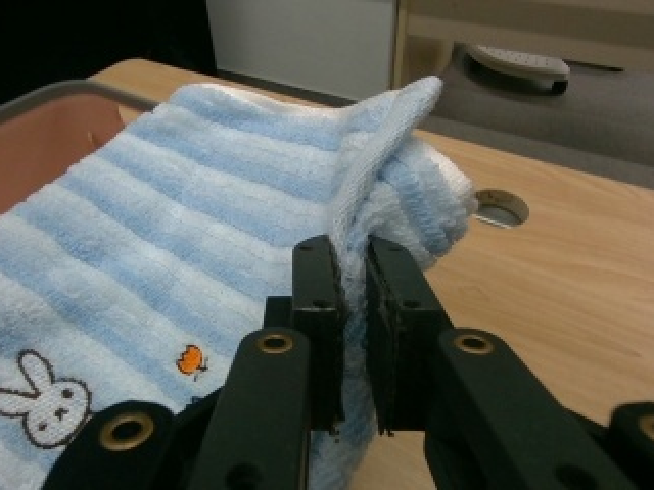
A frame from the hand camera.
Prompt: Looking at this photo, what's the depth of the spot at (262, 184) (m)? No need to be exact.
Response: 0.16

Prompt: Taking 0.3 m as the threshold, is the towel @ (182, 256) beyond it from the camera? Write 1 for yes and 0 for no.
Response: 0

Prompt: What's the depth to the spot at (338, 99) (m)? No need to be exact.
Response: 1.57

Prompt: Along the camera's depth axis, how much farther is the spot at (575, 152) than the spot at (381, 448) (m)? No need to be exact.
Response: 1.17

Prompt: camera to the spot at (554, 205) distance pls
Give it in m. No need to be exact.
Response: 0.38

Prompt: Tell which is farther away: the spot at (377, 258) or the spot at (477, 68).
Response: spot at (477, 68)

